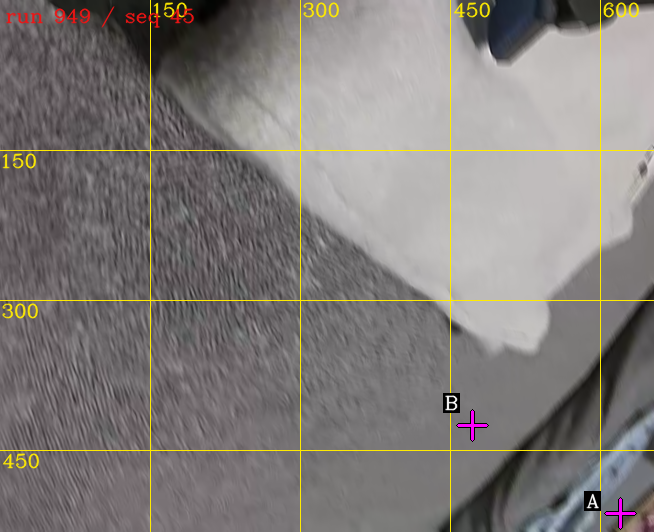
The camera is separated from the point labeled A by 207 cm.
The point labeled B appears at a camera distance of 50 cm.
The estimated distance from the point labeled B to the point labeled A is 233 cm.
